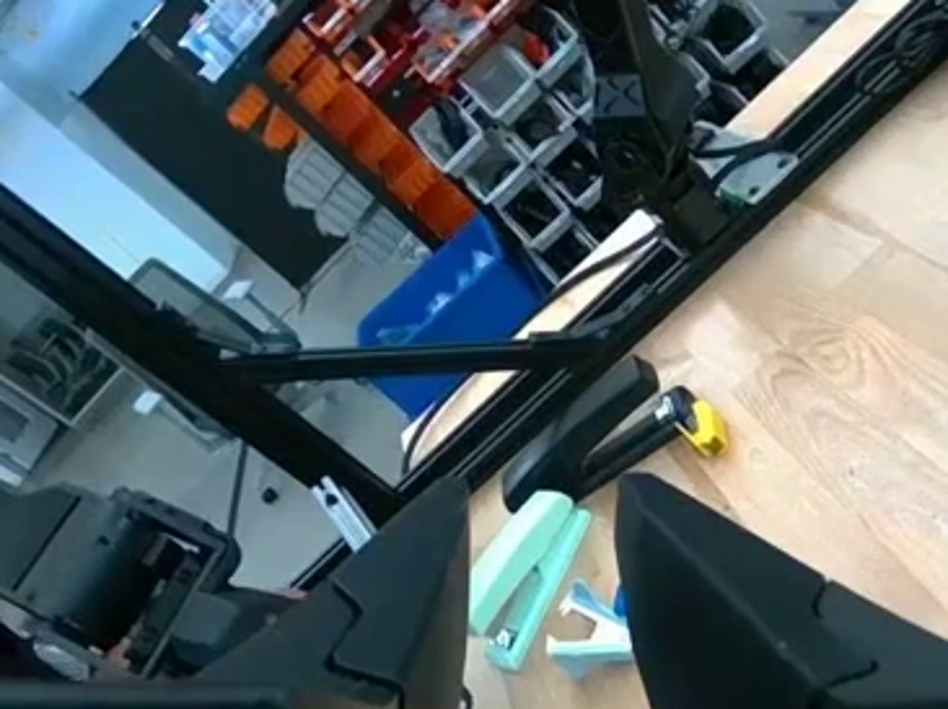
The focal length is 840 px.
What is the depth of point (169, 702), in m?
0.035
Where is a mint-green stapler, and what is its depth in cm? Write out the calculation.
Location: (521, 567)
Edge pixels: (487, 638), (557, 493)
Span in pixels = sqrt((557 - 487)^2 + (638 - 493)^2) = 161 px
True span: about 10.7 cm
Depth = focal length * true span / span in pixels = 840 * 10.7 / 161 = 55.8 cm
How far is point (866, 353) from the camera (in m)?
0.506
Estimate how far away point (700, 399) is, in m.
0.589
